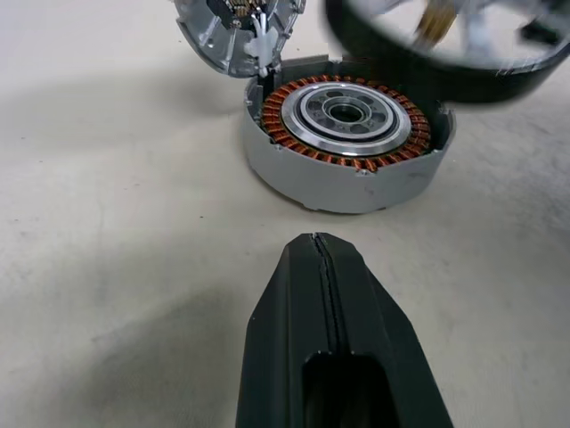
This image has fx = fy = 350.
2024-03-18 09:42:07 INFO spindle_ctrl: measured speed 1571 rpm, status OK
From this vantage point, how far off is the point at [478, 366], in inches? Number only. 4.3
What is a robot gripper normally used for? Grasping and holding objects.
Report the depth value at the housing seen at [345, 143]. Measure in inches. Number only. 5.8
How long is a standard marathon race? A standard marathon is about 42.195 kilometres long.
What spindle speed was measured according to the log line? The measured spindle speed was 1571 rpm.
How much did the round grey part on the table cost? The photo can't tell us what it cost.
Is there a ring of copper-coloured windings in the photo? Yes, there is.
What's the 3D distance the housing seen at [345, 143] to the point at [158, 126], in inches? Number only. 3.9
